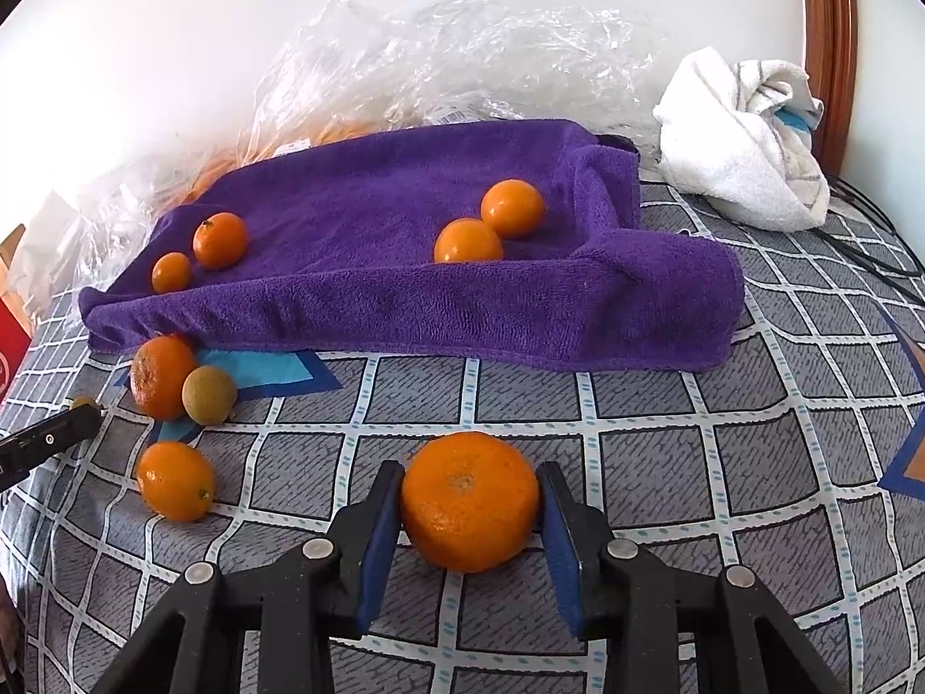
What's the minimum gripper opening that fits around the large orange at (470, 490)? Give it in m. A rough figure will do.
0.04 m
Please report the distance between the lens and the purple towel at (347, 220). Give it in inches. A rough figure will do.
10 in
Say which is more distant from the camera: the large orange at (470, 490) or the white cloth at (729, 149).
the white cloth
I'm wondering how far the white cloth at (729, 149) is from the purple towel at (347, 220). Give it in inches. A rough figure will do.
10 in
